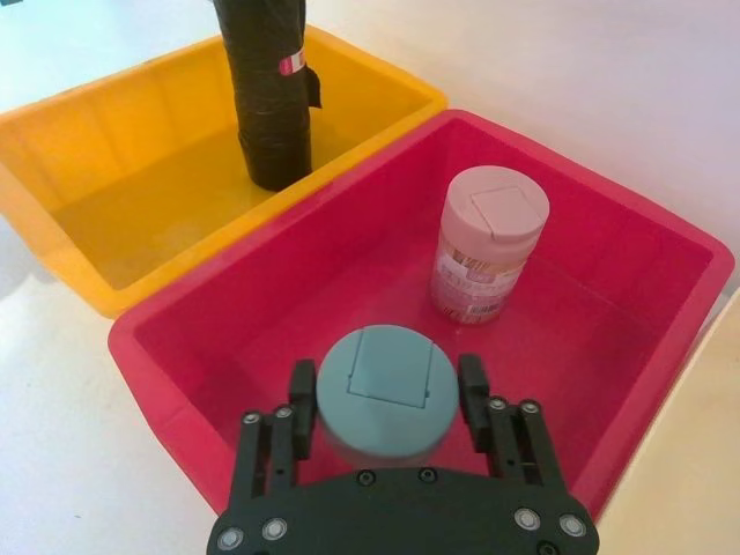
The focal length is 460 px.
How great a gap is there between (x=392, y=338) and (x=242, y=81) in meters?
0.19

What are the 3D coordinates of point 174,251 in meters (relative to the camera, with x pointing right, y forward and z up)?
(-0.127, 0.291, 0.017)

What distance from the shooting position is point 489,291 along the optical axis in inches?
9.34

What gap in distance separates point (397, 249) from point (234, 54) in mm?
149

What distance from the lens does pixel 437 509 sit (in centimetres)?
10.4

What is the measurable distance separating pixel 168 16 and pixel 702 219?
0.51 m

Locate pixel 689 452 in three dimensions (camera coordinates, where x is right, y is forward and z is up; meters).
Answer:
(0.161, 0.228, -0.089)

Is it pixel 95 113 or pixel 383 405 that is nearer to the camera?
pixel 383 405

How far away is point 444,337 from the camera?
0.858 ft

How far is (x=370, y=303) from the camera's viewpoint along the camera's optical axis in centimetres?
27.3

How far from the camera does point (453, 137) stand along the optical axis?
0.28 m

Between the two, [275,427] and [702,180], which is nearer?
[275,427]

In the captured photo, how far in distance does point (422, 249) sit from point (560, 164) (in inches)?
3.81

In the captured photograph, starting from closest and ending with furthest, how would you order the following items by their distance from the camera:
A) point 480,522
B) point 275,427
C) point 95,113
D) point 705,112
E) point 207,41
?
point 480,522 < point 275,427 < point 705,112 < point 95,113 < point 207,41

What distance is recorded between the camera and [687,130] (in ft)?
0.88

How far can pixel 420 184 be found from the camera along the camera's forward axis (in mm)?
292

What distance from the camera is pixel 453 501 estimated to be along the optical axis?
10.6cm

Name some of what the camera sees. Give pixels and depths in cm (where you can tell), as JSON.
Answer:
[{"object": "red plastic bin", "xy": [648, 348]}, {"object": "blue-lidded jar", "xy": [382, 390], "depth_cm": 15.8}]
